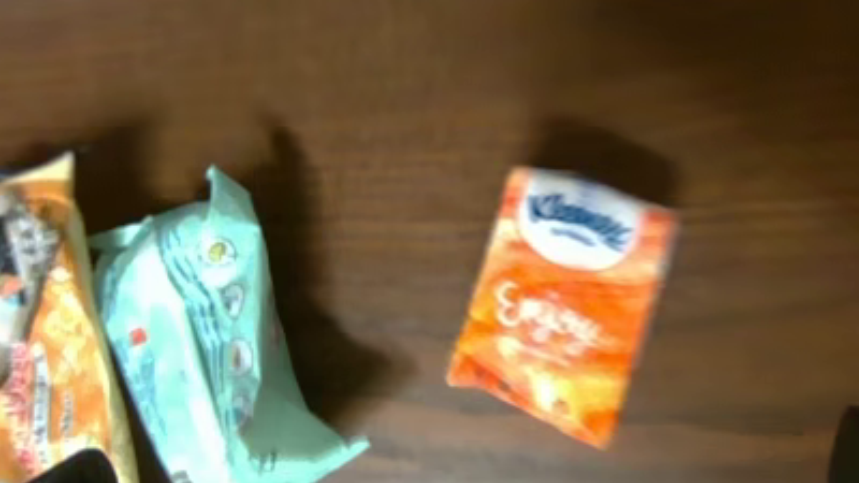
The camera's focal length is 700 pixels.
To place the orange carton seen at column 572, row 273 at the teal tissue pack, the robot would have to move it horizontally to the left in the image.
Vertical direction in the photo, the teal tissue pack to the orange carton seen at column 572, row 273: up.
